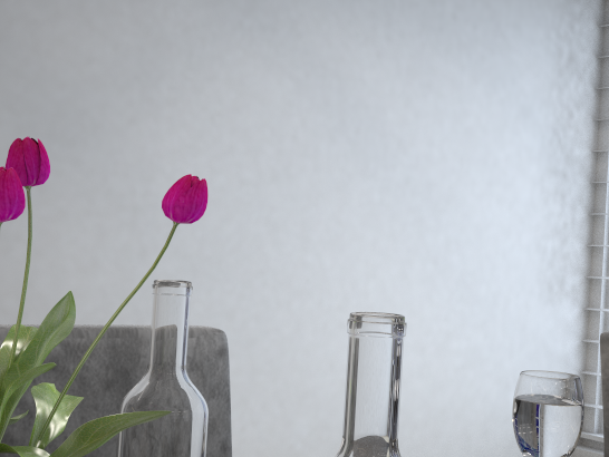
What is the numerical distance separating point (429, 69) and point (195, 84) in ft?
3.33

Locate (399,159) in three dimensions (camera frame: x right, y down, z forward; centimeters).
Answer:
(35, -25, 361)

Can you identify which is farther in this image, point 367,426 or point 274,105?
point 274,105

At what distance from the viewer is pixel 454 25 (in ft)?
12.3

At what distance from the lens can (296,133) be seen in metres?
3.33

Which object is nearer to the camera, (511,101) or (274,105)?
(274,105)

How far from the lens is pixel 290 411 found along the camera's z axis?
3.34 m

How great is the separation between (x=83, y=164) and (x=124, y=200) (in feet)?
0.54

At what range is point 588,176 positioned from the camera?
428 cm

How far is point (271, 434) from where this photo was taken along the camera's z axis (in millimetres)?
3298

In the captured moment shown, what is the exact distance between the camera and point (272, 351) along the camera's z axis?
10.8 feet

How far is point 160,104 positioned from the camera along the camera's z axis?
3.03 m

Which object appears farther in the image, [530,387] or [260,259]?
[260,259]

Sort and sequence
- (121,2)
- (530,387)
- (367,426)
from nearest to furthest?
(367,426)
(530,387)
(121,2)

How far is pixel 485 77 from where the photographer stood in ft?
12.7

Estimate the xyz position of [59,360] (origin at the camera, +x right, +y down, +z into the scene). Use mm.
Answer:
(-247, 134, 1025)

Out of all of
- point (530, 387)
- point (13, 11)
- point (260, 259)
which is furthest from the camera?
point (260, 259)

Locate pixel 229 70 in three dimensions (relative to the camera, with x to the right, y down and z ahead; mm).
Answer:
(-238, -504, 3168)

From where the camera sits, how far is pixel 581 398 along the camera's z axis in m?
0.72

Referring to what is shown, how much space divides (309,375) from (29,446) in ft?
9.81

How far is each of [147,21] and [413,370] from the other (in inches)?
62.9

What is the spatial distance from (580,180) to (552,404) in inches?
146

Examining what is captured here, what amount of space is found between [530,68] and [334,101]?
1057 millimetres
